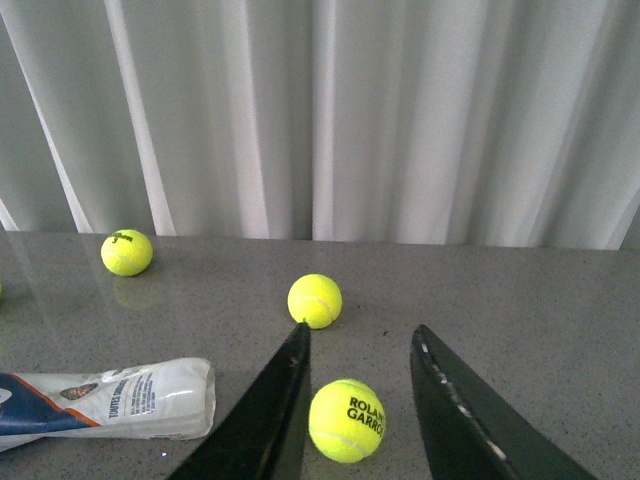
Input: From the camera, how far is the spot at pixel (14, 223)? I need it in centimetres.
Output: 72.6 cm or so.
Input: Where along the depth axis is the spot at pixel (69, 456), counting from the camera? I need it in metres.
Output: Approximately 0.357 m.
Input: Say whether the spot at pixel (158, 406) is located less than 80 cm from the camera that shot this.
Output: yes
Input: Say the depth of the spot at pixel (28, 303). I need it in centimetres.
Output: 55.2 cm, roughly.
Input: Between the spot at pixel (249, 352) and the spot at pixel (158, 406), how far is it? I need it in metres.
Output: My estimate is 0.161 m.
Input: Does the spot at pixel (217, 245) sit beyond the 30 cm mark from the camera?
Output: yes
